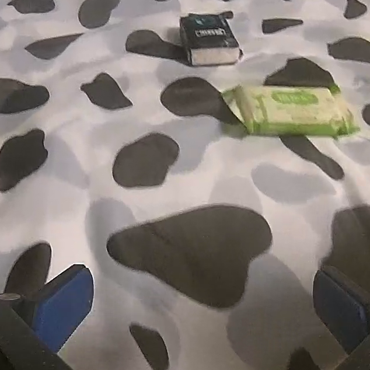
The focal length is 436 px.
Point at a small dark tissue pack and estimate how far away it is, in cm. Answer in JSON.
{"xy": [208, 40], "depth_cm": 42.4}
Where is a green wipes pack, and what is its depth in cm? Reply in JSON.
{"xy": [289, 118], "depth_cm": 35.2}
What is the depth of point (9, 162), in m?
0.32
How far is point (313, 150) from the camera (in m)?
0.35
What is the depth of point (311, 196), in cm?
31.9
